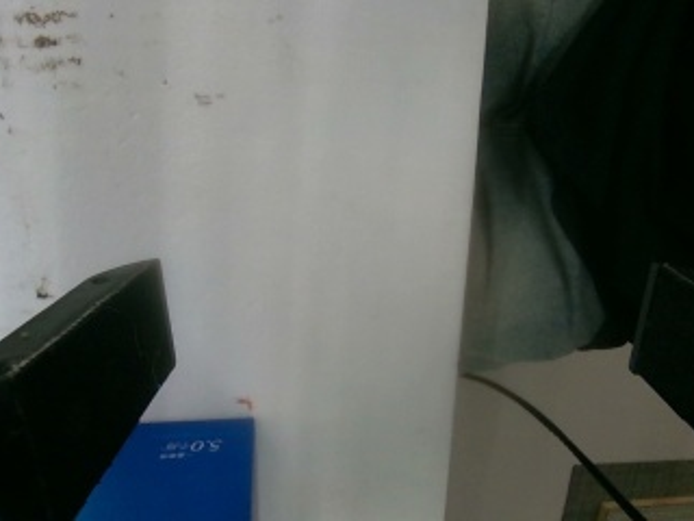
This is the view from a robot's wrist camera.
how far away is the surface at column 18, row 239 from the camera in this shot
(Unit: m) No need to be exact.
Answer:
around 0.26 metres
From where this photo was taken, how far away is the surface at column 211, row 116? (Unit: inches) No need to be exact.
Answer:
around 10 inches
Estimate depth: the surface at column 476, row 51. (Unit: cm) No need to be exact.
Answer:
around 28 centimetres
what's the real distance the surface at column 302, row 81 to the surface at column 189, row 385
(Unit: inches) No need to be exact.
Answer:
around 8 inches
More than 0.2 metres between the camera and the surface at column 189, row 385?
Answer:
yes
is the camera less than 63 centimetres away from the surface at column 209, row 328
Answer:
yes
